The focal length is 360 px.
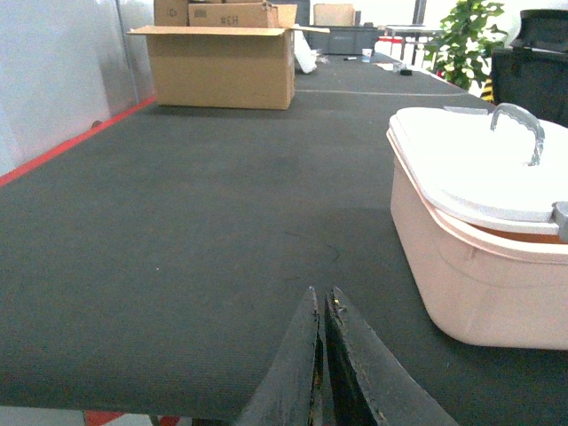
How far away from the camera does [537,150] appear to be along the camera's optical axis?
34.8cm

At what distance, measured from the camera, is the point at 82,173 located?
736mm

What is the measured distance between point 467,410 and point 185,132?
90.0 cm

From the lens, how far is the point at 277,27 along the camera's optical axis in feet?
3.97

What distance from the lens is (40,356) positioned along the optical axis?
1.176ft

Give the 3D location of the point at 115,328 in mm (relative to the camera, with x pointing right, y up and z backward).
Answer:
(-187, -116, -384)

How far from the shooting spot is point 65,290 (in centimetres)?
43.2

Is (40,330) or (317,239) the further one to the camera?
(317,239)

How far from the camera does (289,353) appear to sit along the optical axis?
0.244 ft

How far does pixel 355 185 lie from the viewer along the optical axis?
695 millimetres

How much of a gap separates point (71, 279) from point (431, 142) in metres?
0.47

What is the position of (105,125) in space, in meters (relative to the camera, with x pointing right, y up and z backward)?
(-0.539, 0.281, -1.043)

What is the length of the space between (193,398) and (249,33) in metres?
0.97

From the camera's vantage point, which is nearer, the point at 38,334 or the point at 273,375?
the point at 273,375

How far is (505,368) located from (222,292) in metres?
0.31

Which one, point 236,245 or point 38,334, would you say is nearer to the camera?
point 38,334

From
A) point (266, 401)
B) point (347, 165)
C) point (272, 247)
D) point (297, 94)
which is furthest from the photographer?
point (297, 94)

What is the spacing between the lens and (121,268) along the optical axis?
1.535ft

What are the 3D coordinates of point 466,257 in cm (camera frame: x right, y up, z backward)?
(14.6, -3.0, -29.4)

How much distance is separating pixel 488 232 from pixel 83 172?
2.466ft

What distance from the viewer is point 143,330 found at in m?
0.38

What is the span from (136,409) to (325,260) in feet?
0.90

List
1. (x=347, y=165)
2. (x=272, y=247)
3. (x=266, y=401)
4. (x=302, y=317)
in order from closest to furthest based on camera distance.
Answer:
(x=266, y=401) → (x=302, y=317) → (x=272, y=247) → (x=347, y=165)
